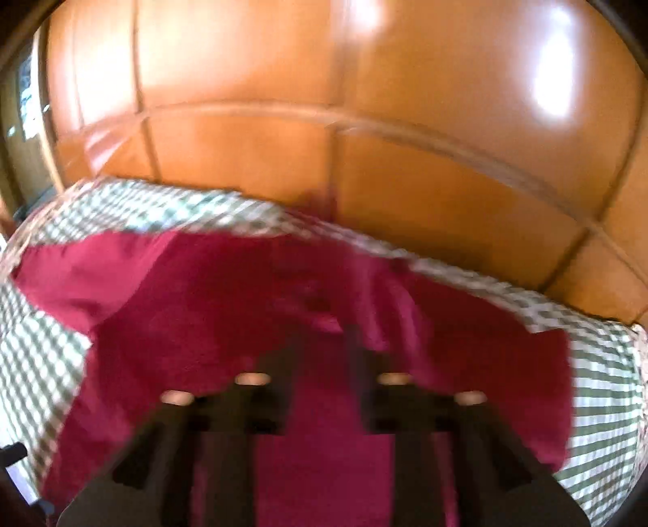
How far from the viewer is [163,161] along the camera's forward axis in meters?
0.391

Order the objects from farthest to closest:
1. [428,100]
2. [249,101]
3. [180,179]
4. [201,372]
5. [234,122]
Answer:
[180,179] → [234,122] → [249,101] → [428,100] → [201,372]

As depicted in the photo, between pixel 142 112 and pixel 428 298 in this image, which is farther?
pixel 142 112

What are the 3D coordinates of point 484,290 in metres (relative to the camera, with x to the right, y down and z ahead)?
(0.205, 0.023, 0.274)

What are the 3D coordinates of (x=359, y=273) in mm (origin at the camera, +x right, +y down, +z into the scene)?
(32, 0, 234)

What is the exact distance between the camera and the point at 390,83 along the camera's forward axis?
204mm

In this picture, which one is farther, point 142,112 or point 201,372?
point 142,112

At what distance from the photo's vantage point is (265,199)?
382 mm

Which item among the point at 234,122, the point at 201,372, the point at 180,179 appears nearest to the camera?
the point at 201,372

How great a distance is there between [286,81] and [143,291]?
289mm

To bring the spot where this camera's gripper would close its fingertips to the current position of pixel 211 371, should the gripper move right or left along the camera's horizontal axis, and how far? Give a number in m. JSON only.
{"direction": "left", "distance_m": 0.093}

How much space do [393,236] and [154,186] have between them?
0.445 m

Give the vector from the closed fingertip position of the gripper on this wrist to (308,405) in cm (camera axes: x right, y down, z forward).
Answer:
(-1.3, 6.4, 4.0)

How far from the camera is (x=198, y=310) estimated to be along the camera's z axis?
0.209 metres

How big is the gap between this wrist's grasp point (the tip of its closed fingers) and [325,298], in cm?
9.4

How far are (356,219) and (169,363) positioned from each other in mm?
296

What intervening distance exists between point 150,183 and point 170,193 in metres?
0.115

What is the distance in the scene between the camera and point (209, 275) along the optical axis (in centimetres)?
23.2

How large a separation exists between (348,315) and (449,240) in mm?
208

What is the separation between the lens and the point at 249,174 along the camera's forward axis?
1.171 feet

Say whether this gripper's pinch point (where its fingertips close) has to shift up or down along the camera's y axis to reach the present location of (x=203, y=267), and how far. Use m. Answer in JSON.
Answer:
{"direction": "up", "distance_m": 0.042}

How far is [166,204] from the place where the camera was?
0.310 meters

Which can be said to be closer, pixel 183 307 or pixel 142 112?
pixel 183 307

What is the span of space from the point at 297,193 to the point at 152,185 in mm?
308

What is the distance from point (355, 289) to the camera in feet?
0.726

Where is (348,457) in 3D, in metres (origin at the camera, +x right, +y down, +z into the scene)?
(0.017, 0.136, 0.147)

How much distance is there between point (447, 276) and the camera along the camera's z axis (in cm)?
28.8
